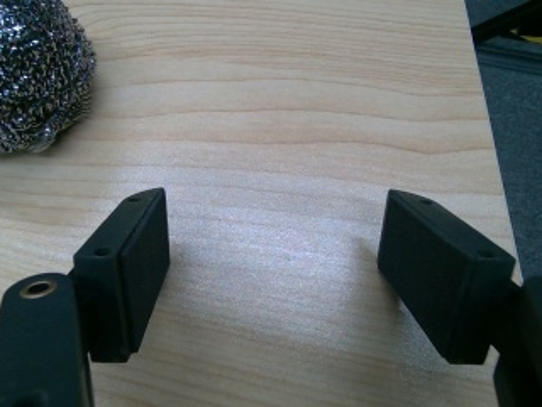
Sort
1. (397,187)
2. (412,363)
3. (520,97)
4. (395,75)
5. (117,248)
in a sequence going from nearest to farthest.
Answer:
(117,248) < (412,363) < (397,187) < (395,75) < (520,97)

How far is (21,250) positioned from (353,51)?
140 mm

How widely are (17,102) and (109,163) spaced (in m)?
0.031

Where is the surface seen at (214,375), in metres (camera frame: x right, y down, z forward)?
(-0.014, 0.043, 0.091)

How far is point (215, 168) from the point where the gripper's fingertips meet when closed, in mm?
27

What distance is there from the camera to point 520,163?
2.659 ft

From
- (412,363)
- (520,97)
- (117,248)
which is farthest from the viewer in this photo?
(520,97)

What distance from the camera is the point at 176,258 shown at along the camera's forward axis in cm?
10.5

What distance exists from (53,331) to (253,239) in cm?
6.4

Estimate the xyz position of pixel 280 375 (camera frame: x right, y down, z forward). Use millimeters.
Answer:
(2, 43, 92)

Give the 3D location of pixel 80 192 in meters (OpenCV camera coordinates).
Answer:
(-0.061, -0.004, 0.114)

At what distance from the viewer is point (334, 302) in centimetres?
10.2

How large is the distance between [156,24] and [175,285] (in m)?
0.117

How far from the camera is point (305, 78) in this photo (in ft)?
0.471

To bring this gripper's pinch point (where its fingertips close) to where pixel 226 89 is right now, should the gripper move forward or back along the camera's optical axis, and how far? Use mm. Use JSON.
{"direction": "forward", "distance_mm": 26}

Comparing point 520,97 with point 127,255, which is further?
point 520,97

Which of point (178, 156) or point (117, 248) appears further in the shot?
point (178, 156)

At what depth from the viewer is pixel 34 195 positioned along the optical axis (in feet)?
0.368

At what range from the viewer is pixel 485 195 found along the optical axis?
0.397ft

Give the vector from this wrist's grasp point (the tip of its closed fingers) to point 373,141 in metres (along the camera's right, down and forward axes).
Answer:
(0.034, -0.028, 0.017)

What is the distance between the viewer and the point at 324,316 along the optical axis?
0.328 ft

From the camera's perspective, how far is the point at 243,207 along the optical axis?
0.115 meters

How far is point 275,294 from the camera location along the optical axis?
0.335 ft

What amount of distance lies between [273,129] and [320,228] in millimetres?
40

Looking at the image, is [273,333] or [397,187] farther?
[397,187]

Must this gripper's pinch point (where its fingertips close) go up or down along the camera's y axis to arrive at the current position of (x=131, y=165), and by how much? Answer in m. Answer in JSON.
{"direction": "up", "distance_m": 0.019}

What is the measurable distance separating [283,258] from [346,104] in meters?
0.065
